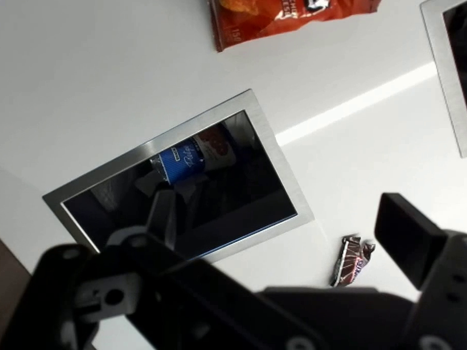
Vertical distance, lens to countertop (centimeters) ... 41.4
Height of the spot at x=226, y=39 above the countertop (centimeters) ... 2.6
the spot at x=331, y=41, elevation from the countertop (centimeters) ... 0.0
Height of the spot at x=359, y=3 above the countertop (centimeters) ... 4.8
